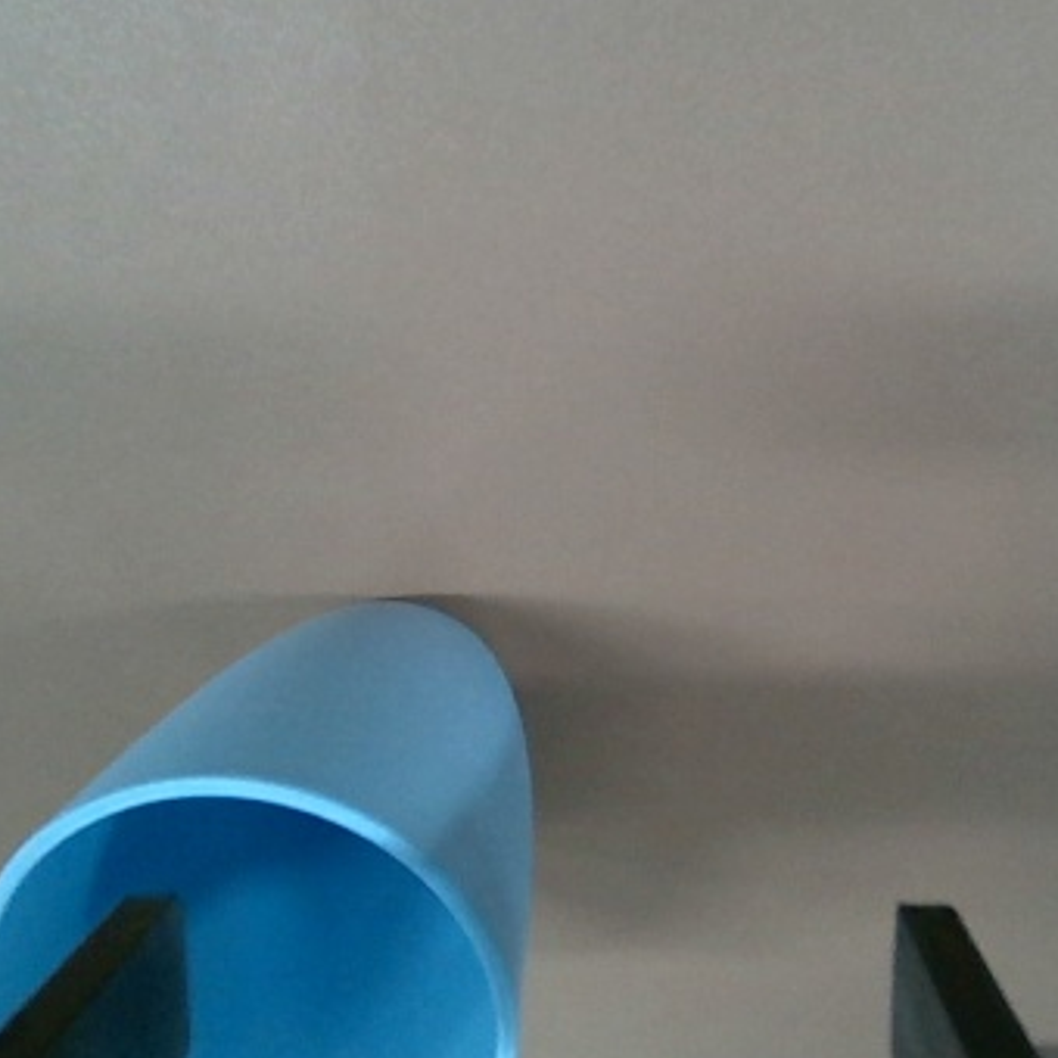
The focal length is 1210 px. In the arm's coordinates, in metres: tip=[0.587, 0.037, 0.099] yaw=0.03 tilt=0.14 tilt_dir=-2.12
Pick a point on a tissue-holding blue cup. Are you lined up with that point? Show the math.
Tissue-holding blue cup: pixel (328, 801)
Spot straight below the gripper: (613, 656)
Error right in the image: about -0.029 m
Error up in the image: about 0.019 m (as if seen from straight overhead; perspective puts the point's pixel below the landing spot)
Image right, in the arm's axes = (cos(yaw), sin(yaw)) = (cos(0.03), sin(0.03)) = (1.000, 0.030)
Image up, in the arm's axes = (-sin(yaw), cos(yaw)) = (-0.030, 1.000)
Move = error right * image right + error up * image up = -0.029 * (1.000, 0.030) + 0.019 * (-0.030, 1.000) = (-0.030, 0.018) m
New position = tip + move = (0.587, 0.037) + (-0.030, 0.018) = (0.557, 0.055) m
Distance to move = sqrt((-0.030)^2 + 0.018^2) = 0.035 m
Lined up (within 0.02 m)? 0.035 >= 0.02, so no
